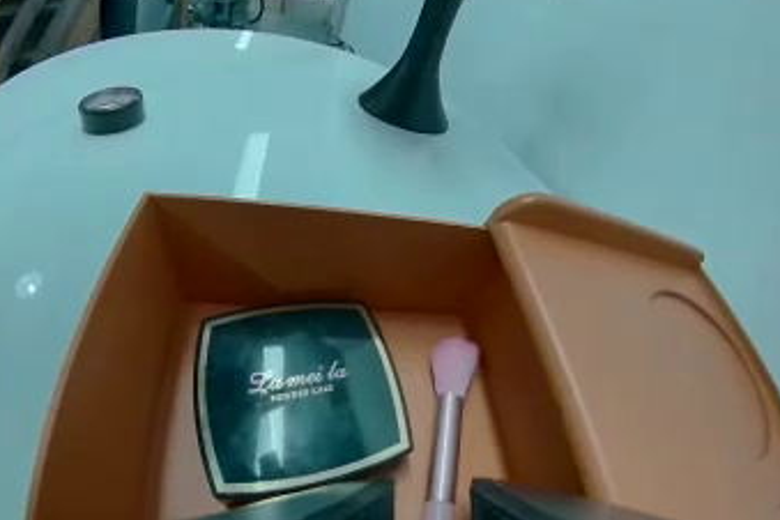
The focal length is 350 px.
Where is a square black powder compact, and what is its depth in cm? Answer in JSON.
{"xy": [297, 394], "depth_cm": 11.1}
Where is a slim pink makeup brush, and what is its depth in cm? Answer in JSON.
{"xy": [436, 493], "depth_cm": 11.3}
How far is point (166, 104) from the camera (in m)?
0.22
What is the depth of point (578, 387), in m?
0.09
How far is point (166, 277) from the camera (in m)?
0.11
